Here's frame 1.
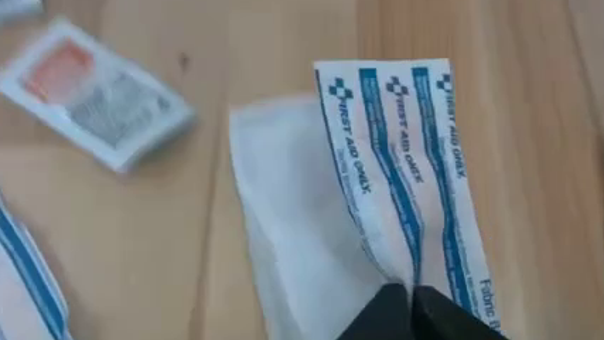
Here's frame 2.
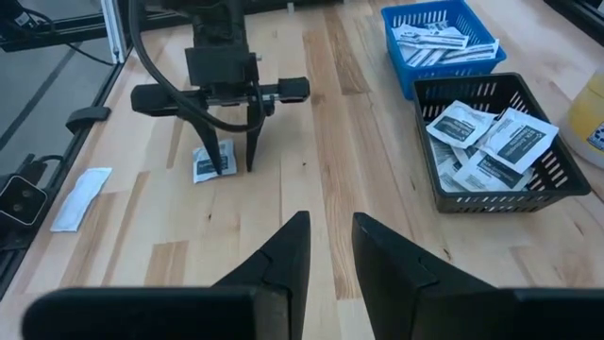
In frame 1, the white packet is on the left.
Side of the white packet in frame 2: right.
